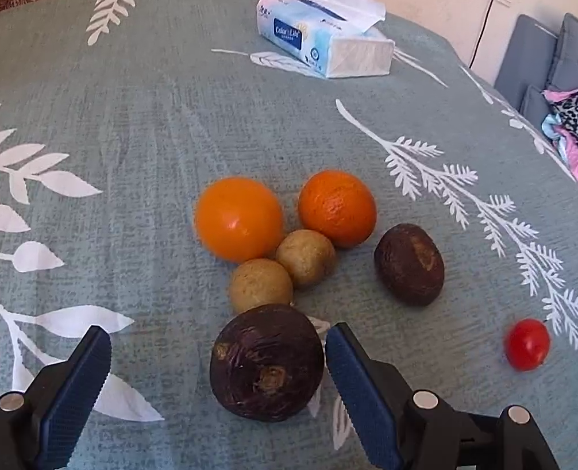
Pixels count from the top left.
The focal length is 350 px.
Is the point at 335,100 further back in the scene than the dark fruit seen at 266,363? Yes.
Tell me whether the point at 287,122 is closer to the camera than the point at 504,85. Yes.
If you measured straight from the dark fruit seen at 266,363 to the point at 141,115 with a ruler, what would you get? Tell me briefly. Around 18.6 cm.
I'd like the distance from the camera to the point at 354,4. Tell me briefly. 29.5 cm.
